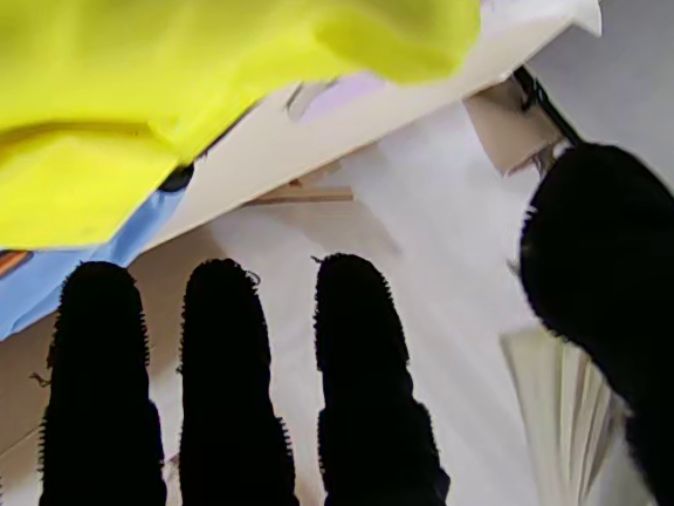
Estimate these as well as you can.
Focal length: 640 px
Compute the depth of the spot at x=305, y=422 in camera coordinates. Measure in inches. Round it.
24 in

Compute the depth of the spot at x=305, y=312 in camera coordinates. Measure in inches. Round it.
27 in

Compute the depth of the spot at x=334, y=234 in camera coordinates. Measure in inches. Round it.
30 in

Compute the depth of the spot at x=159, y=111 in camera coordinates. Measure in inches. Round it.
9 in

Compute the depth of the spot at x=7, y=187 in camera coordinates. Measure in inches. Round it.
7 in

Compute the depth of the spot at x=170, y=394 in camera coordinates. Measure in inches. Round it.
22 in

